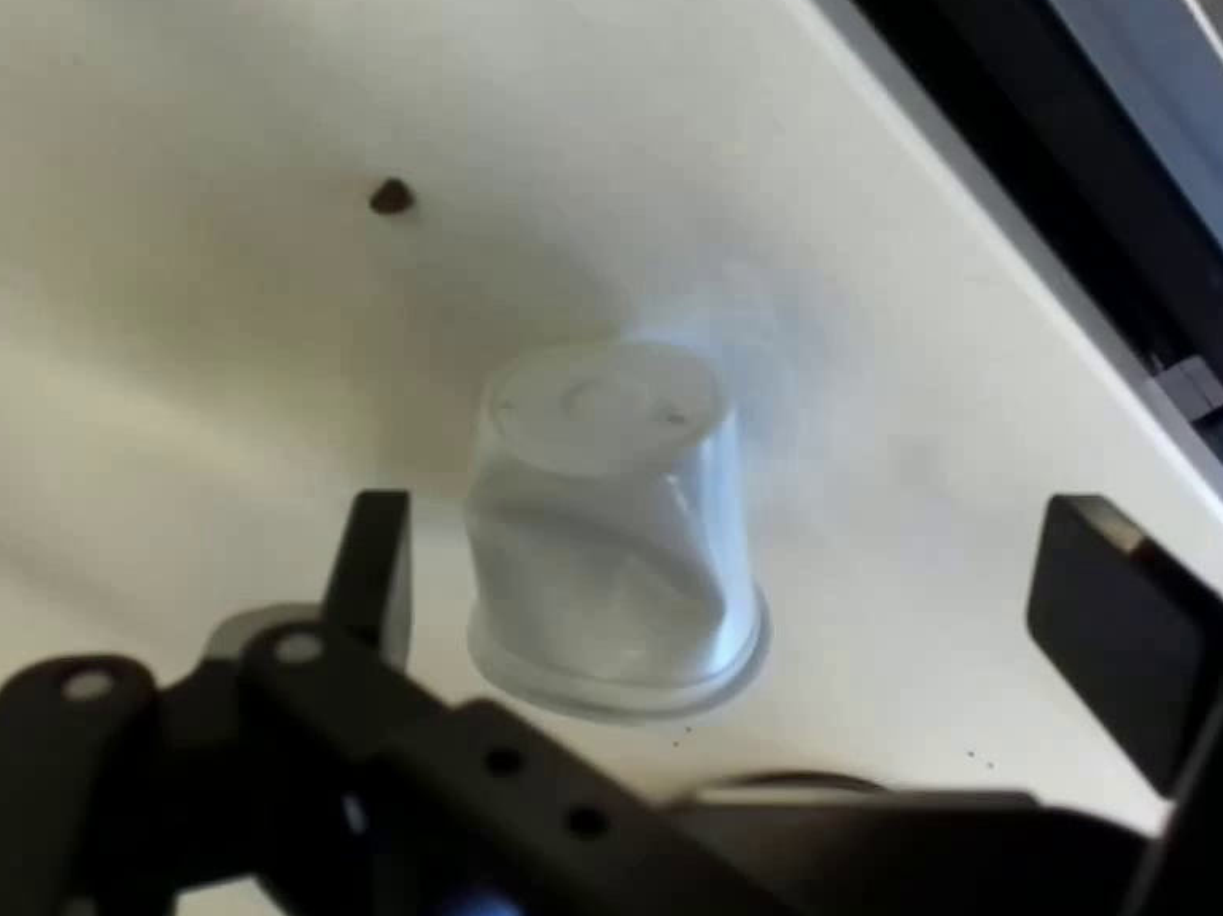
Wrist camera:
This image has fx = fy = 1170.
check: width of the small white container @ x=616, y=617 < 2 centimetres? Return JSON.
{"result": false}
